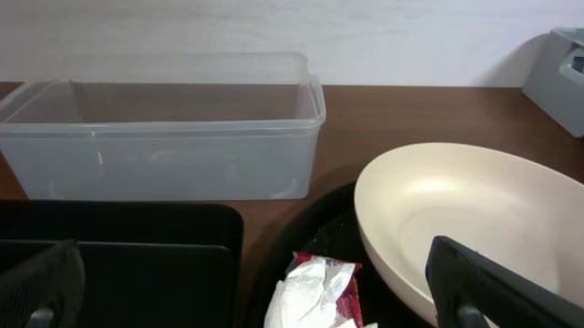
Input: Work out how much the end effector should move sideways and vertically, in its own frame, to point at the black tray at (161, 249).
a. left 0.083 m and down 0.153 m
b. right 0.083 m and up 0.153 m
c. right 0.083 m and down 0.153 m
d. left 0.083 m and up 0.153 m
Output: a.
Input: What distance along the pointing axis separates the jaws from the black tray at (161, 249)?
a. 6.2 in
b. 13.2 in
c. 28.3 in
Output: a.
